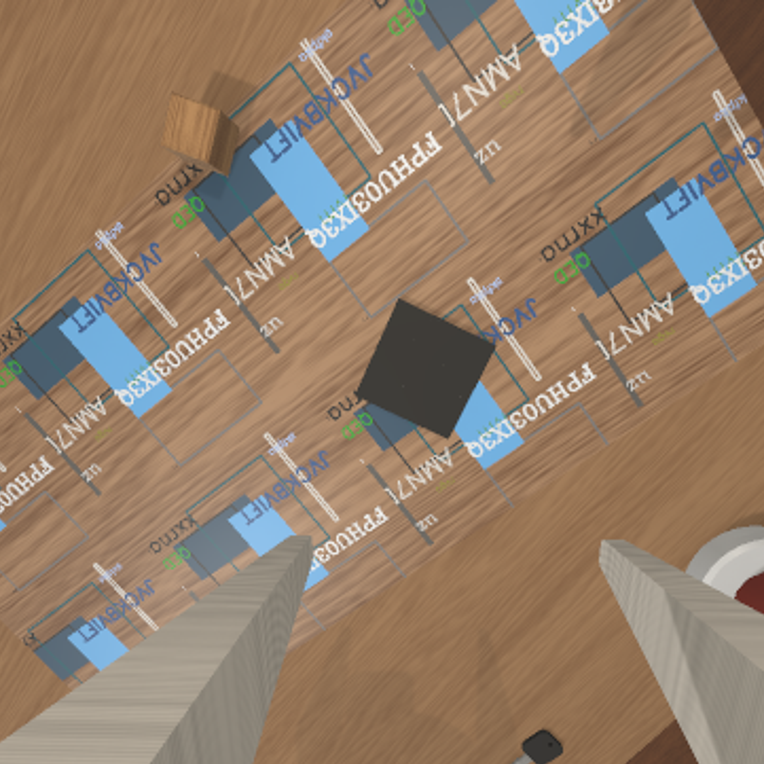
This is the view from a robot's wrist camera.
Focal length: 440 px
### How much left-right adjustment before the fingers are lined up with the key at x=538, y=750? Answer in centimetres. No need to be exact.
Approximately 9 cm right.

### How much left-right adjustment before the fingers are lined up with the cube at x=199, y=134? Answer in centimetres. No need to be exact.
Approximately 13 cm left.

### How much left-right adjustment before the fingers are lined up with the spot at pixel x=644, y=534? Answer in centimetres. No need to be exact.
Approximately 15 cm right.

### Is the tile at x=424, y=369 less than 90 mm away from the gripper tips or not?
no

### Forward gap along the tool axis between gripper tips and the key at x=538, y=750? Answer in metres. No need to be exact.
About 0.18 m.

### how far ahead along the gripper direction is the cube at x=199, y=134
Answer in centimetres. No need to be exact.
It's 17 cm.

